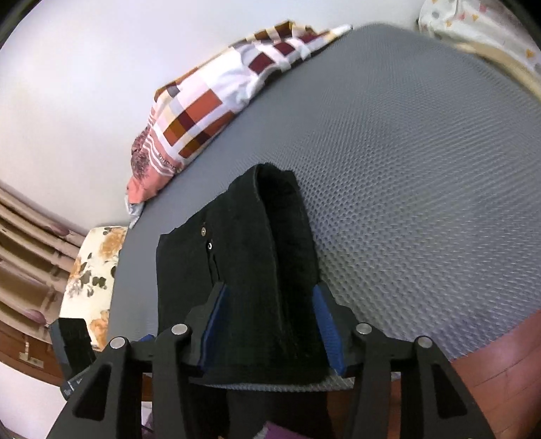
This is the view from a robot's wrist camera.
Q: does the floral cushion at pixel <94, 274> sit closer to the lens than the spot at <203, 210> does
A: No
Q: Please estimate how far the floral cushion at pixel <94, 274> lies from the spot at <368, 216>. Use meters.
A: 1.03
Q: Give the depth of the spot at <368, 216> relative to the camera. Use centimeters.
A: 17
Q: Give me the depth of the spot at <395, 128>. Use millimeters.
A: 182
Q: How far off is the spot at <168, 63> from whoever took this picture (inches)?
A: 18
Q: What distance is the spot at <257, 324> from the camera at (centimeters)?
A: 13
